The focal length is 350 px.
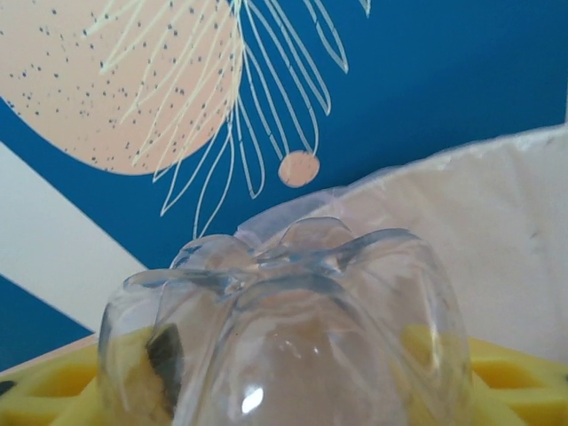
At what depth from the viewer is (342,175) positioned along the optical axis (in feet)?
1.03

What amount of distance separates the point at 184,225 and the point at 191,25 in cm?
17.4

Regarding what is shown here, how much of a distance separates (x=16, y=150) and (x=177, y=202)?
0.414 feet

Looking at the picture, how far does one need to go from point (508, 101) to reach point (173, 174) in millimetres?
284

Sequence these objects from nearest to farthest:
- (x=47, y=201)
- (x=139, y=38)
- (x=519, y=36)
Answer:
(x=139, y=38)
(x=519, y=36)
(x=47, y=201)

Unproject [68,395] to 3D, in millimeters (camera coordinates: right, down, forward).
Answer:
(-40, 34, 64)

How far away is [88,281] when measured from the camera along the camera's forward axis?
36.3 centimetres

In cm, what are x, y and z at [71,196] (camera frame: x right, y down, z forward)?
(-18.3, -1.4, 29.7)

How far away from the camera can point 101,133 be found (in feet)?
0.87

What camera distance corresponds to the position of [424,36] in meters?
0.25

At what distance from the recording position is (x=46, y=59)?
229 millimetres

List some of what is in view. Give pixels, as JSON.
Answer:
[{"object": "clear plastic bottle", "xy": [293, 319]}]

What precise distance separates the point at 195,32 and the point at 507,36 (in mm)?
222

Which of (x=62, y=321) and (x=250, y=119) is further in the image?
(x=62, y=321)

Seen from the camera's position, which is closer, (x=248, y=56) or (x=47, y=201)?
(x=248, y=56)

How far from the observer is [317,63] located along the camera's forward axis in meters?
0.25

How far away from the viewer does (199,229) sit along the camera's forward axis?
33.5 cm

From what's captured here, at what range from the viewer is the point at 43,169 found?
10.99 inches
